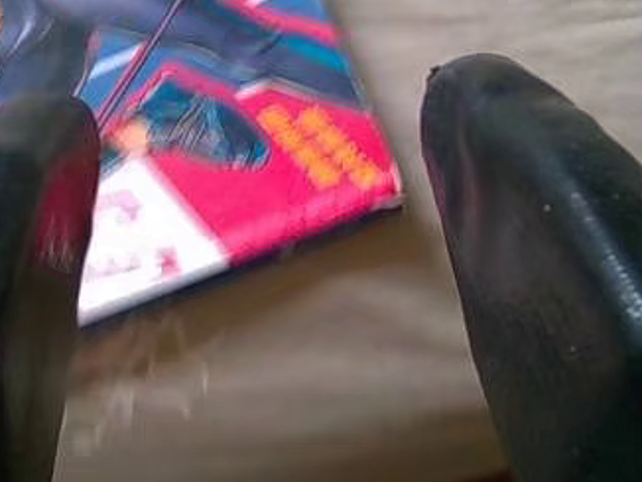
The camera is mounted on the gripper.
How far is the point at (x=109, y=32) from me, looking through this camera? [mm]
241 millimetres.

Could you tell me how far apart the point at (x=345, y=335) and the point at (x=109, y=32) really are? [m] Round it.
0.12 metres.

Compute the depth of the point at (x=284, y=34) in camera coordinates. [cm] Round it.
24 centimetres.

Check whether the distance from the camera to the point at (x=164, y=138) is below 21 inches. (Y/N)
Y.

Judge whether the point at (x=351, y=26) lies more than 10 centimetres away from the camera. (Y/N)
Y.

